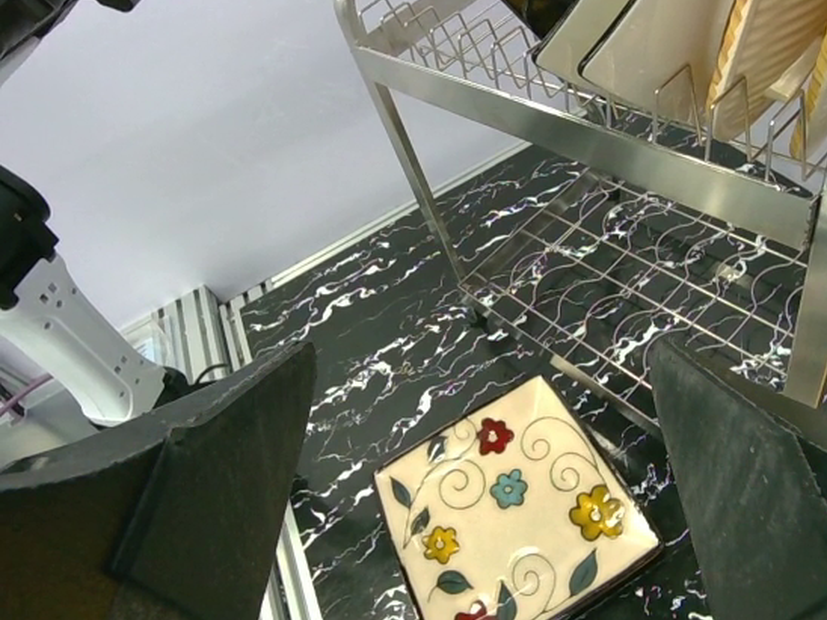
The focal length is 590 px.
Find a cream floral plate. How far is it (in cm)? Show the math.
Location: (515, 525)
Edge pixels: (409, 581), (604, 461)
Size in pixels = √((604 - 409)² + (581 - 461)²) = 229 px
Actual size ≈ 20.7 cm
Distance from the camera = focal length · actual size / size in pixels = 590 · 20.7 / 229 = 53.3 cm
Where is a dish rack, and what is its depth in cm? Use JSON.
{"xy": [682, 233], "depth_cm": 72.7}
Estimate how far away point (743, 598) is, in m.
0.097
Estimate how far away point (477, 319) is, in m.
0.724
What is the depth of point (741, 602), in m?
0.098
